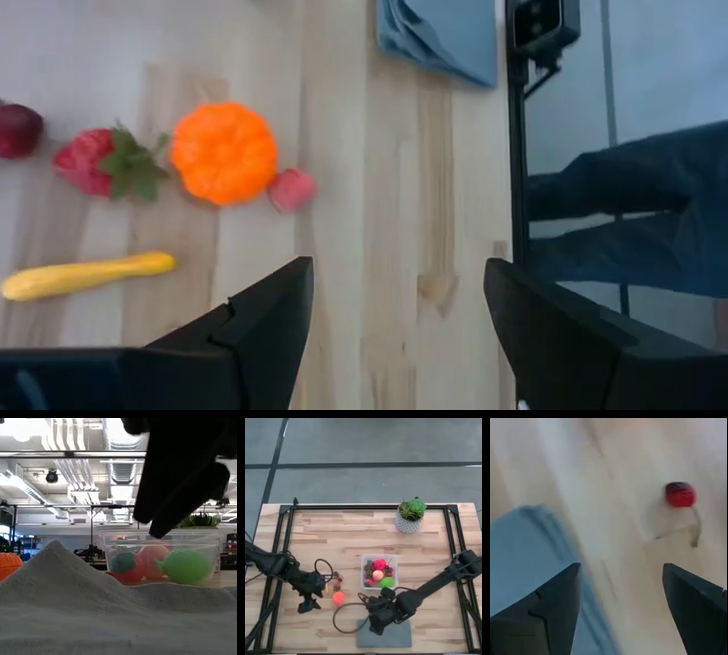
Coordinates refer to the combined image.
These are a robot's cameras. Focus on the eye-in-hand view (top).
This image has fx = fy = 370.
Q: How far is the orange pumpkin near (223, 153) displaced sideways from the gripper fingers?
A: About 3.1 in left.
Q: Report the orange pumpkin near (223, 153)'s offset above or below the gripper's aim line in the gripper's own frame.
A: 0.8 in up in the tool frame.
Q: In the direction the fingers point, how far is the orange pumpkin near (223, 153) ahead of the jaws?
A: Approx. 3.1 in.
